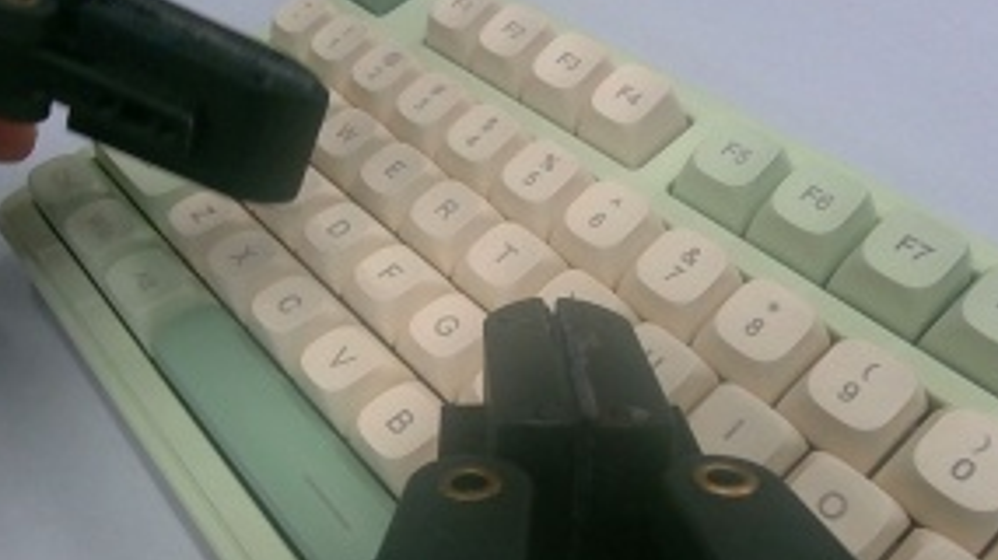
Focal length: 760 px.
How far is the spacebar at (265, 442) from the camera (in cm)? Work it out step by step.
Physical size ≈ 1.7 cm
Endpoints: (234, 467), (311, 406)
Size in the image = sqrt((311 - 234)^2 + (467 - 406)^2) = 98 px
Distance = focal length * physical size / size in the image = 760 * 1.7 / 98 = 13.2 cm
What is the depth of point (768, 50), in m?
0.224
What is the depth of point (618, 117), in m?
0.160
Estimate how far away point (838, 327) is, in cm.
13.3
